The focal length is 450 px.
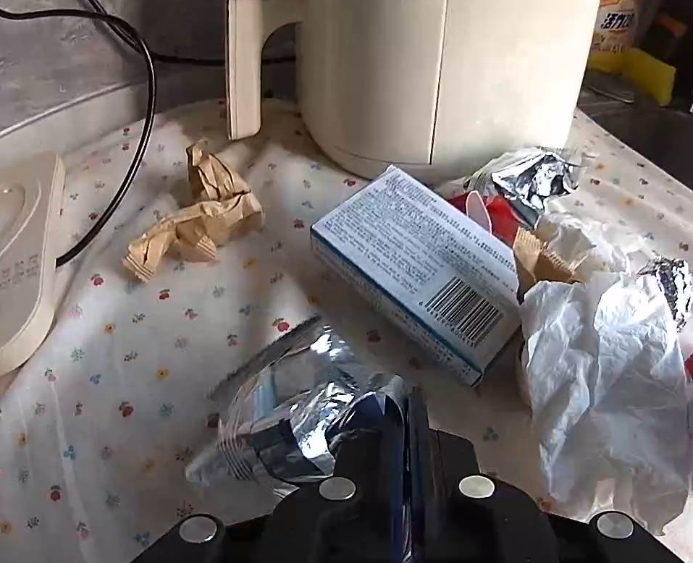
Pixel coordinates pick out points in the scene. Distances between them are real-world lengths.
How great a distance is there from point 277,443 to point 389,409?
3.5 cm

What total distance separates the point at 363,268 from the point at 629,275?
115mm

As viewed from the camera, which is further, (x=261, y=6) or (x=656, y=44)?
(x=656, y=44)

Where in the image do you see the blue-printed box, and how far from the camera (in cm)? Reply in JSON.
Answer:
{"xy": [423, 275], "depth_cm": 19.8}

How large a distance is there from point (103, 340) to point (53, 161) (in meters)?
0.195

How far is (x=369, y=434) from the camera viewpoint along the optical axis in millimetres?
100

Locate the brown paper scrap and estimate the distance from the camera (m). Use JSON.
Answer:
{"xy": [198, 224], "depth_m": 0.239}

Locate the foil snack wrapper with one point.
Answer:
(285,405)

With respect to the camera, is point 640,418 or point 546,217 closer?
point 640,418

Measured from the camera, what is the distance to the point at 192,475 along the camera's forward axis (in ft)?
0.543

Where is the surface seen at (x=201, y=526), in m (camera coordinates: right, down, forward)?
(-0.027, 0.043, 0.068)

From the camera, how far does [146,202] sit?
0.294m

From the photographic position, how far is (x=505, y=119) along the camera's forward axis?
0.262 metres

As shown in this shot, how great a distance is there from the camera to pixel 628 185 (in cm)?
29.8

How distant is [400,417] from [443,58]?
203 millimetres

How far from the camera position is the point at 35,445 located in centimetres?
17.0

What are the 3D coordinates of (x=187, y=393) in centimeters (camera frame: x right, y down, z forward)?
(-7.5, 5.1, 19.4)

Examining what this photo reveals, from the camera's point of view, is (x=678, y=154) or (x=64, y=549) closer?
(x=64, y=549)

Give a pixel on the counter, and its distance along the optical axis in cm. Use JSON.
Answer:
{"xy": [39, 477], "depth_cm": 15.9}

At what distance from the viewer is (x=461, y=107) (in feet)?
0.813

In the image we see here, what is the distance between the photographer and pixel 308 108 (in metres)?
0.309

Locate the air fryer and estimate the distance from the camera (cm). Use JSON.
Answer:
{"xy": [444, 0], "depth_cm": 20.0}
